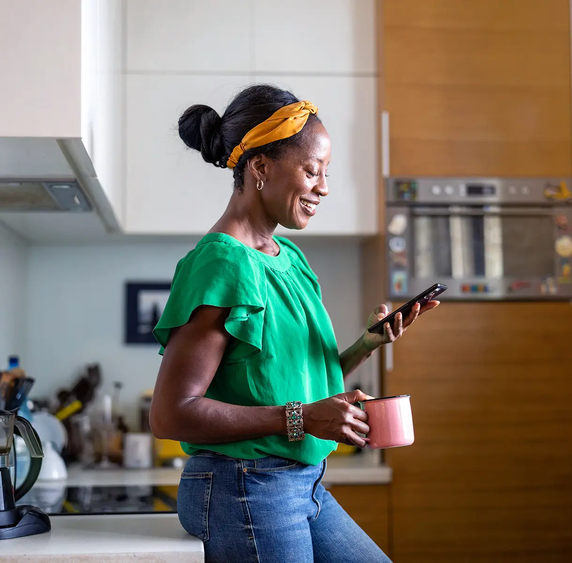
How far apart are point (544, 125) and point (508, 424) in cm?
95

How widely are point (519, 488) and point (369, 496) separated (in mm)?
459

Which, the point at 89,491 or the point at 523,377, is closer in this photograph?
the point at 89,491

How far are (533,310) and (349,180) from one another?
71 cm

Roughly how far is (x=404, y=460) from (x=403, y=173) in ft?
2.90

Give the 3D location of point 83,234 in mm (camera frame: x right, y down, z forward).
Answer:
(-664, -155, 2234)

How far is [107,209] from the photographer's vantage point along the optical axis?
1761 millimetres

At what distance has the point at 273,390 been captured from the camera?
0.94 m

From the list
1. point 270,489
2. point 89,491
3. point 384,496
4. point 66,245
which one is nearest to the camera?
point 270,489

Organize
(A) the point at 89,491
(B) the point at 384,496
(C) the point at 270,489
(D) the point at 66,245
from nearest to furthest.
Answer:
(C) the point at 270,489
(A) the point at 89,491
(B) the point at 384,496
(D) the point at 66,245

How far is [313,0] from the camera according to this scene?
2.20 meters

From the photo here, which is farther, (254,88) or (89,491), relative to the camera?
(89,491)

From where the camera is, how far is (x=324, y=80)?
7.17 ft

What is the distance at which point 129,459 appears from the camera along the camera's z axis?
2223 mm

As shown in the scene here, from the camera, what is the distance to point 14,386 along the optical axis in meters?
1.41

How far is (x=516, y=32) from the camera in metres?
2.17

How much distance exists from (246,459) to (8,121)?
0.64 m

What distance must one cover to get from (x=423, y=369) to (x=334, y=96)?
2.98ft

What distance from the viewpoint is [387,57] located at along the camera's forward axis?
6.99ft

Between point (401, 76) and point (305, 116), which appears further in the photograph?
point (401, 76)

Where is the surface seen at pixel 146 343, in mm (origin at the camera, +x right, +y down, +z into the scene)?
(-505, 226, 2475)

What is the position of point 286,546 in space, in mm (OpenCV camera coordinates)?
(1, 361, 926)

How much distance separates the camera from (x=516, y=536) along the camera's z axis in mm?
2066
